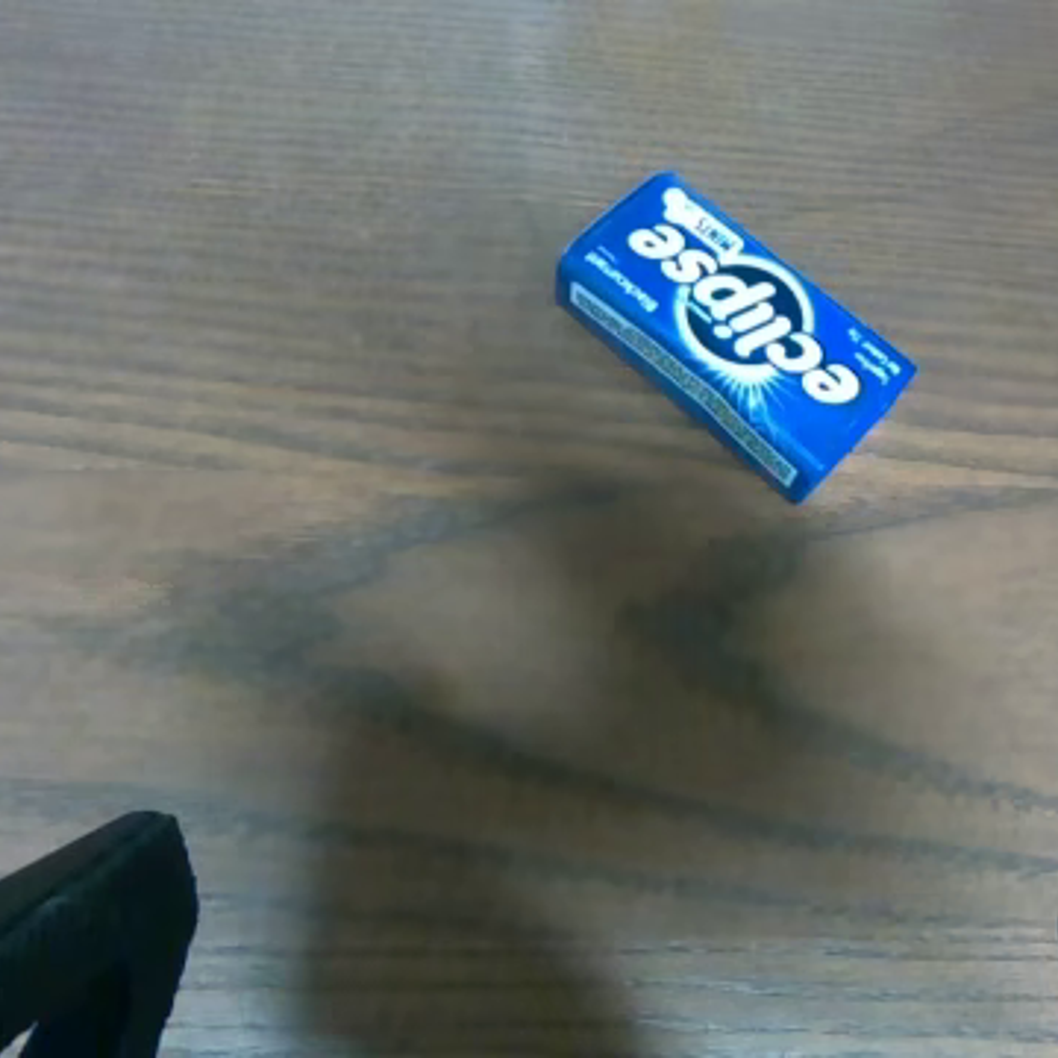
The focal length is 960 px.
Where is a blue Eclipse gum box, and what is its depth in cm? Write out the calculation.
Position in the image: (721, 324)
Opposite edges: (601, 219), (861, 439)
Span in pixels = √((861 − 601)² + (439 − 219)²) = 341 px
Real span ≈ 7.7 cm
Depth = focal length × real span / span in pixels = 960 × 7.7 / 341 = 21.7 cm
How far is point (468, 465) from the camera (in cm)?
21.8
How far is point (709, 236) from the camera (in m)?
0.217
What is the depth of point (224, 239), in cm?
23.5
